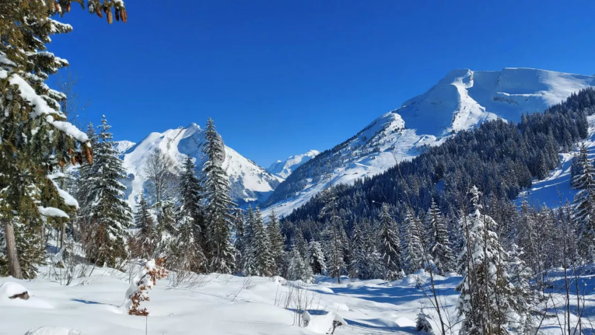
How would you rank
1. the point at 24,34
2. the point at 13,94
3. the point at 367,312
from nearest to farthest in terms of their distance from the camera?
the point at 13,94, the point at 24,34, the point at 367,312

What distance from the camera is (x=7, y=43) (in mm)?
5879

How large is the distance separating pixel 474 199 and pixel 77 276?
353 inches

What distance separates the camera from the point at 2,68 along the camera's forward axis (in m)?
4.12

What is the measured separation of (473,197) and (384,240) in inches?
1380

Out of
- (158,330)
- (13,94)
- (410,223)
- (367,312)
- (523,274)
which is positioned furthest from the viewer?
(410,223)

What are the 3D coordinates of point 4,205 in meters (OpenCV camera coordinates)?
(-5.13, 0.67, 5.18)

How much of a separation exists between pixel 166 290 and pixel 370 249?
38.9m

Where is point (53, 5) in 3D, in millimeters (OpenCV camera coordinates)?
(-3480, -2304, 4223)

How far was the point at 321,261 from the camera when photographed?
47.2 m

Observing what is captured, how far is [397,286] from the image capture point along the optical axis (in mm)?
18828

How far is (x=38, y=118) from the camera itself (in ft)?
12.7

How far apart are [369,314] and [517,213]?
33.2m

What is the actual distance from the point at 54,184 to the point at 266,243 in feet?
82.8

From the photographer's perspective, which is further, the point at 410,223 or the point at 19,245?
the point at 410,223

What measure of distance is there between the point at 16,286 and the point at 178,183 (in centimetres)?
2036

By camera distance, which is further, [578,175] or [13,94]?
[578,175]

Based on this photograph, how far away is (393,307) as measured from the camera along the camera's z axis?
39.1 ft

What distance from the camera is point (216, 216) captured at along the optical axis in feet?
72.0

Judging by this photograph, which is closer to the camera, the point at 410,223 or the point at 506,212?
the point at 506,212

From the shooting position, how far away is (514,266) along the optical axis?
838cm

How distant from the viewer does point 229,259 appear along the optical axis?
2344 centimetres

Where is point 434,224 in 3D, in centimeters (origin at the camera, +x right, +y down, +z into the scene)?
(1530, 635, 3297)
